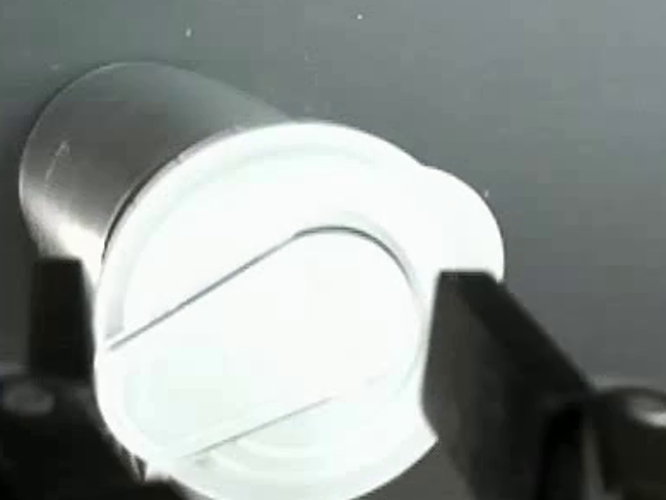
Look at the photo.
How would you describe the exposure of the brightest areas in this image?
The brightest areas are overexposed, with much of their surface detail washed out.
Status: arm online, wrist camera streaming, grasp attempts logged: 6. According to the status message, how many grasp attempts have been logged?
The status message reports 6 logged grasp attempts.
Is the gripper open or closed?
Open, with its fingers apart.
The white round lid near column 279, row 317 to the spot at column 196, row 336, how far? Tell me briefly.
Roughly 0.018 m in a straight line.
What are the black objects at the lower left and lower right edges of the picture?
The gripper's fingers.
